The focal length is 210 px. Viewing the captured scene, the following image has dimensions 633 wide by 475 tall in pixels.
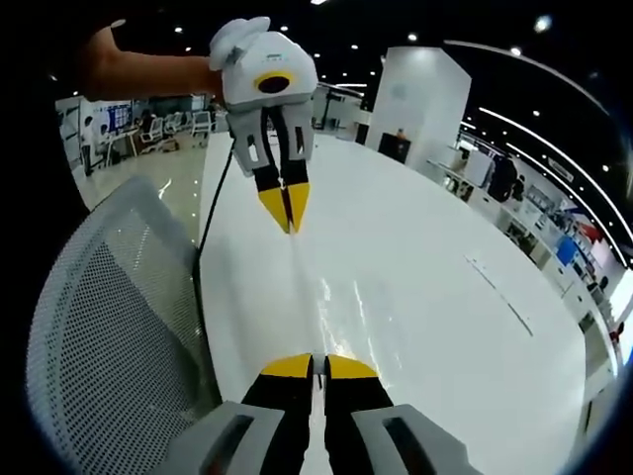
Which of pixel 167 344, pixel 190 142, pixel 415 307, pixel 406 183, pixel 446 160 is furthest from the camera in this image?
pixel 190 142

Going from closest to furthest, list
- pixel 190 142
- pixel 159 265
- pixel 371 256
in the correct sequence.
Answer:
1. pixel 159 265
2. pixel 371 256
3. pixel 190 142

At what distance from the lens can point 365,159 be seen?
108.5 centimetres

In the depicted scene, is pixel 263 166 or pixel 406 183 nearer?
pixel 263 166

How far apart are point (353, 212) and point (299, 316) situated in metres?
0.329

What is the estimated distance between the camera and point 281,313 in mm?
252

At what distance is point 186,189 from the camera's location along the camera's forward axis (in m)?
2.151

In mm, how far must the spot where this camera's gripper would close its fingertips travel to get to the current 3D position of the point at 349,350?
119

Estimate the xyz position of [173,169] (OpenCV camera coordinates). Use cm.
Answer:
(-234.2, -136.2, 262.5)

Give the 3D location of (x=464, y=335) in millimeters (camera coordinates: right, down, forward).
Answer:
(242, 136, 260)

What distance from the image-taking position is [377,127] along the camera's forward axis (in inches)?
101.09

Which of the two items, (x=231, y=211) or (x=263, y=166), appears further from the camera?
(x=231, y=211)

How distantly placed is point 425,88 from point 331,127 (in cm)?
390.6

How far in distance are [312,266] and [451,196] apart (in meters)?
1.021

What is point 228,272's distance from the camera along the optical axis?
0.939ft

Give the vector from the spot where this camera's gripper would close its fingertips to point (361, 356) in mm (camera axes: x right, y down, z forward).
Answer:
(41, 68, 95)

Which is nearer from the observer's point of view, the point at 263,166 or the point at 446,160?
the point at 263,166

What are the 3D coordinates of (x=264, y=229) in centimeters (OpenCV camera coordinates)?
(-9.9, -4.5, 38.5)

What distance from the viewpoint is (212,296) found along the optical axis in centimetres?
24.8

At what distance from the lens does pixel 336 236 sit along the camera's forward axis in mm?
410

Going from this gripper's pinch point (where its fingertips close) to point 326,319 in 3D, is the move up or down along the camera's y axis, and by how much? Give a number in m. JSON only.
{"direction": "down", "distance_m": 0.029}

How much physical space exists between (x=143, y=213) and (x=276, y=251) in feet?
0.747

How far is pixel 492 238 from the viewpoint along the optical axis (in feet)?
2.055

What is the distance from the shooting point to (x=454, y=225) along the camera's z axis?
2.007 ft

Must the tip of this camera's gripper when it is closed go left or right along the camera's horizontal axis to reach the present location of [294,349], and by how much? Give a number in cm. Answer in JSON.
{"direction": "left", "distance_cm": 3.7}

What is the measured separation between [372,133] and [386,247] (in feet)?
9.723

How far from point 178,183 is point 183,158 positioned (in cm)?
136.6
